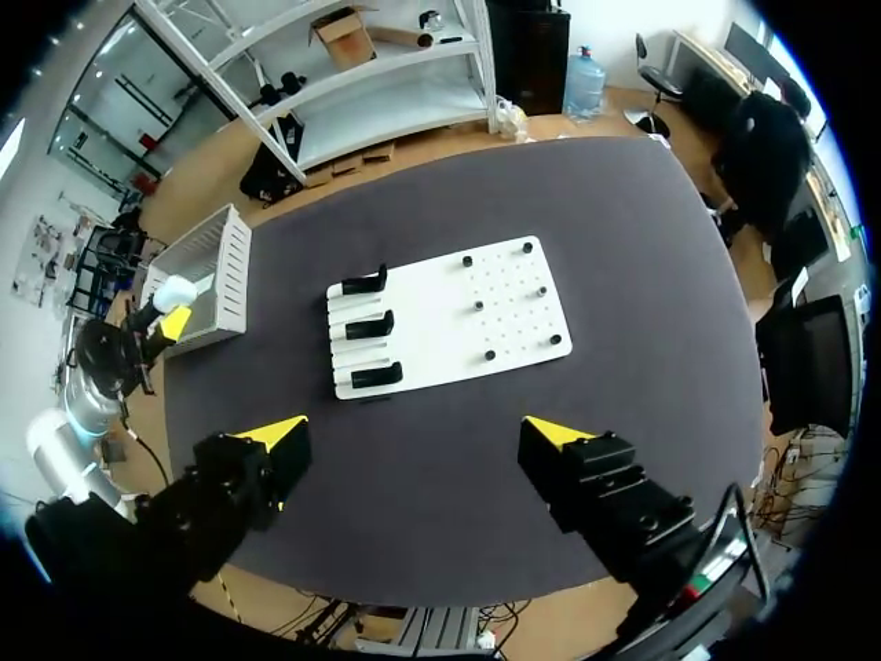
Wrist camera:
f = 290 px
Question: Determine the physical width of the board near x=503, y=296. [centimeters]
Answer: 15.8 centimeters

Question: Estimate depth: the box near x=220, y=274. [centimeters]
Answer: 37.4 centimeters

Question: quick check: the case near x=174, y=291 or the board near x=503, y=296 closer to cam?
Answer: The case

